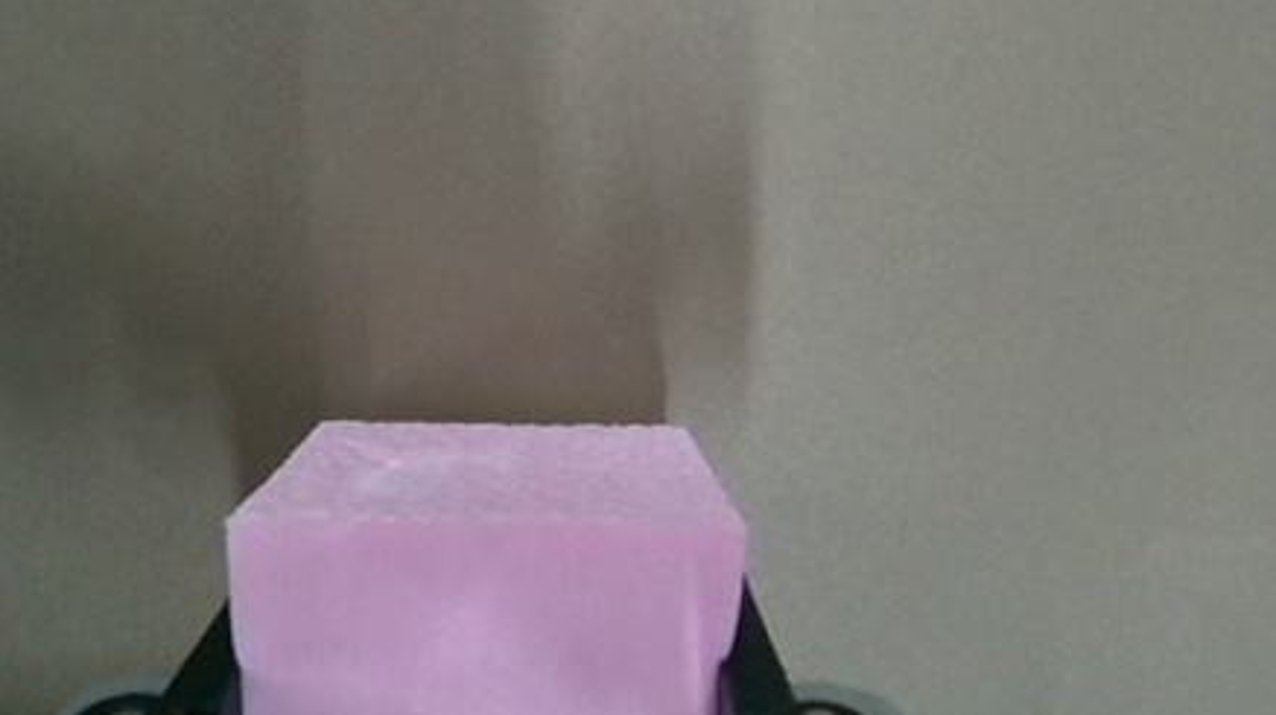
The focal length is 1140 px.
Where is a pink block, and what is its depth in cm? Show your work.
Position in the image: (483, 614)
Edge pixels: (243, 672), (713, 672)
Span in pixels = 713 - 243 = 470 px
Physical span ~ 5.3 cm
Depth = focal length * physical span / span in pixels = 1140 * 5.3 / 470 = 12.9 cm
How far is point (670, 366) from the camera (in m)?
0.190
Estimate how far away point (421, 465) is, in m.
0.153
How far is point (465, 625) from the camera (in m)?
0.128
